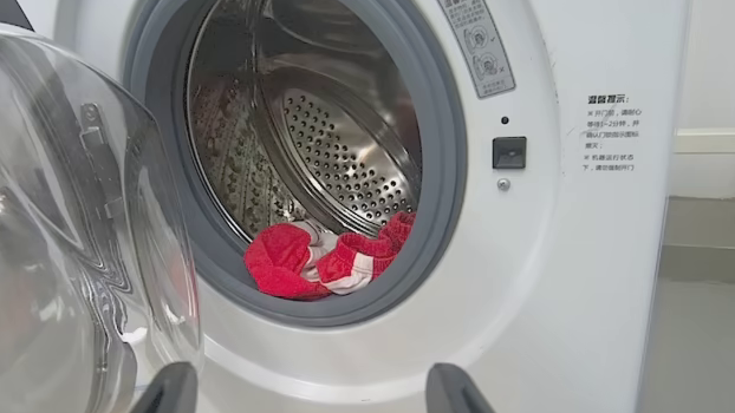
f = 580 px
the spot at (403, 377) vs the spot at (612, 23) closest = The spot at (612, 23).
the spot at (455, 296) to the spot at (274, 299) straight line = 0.179 m.
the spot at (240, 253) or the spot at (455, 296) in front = The spot at (455, 296).
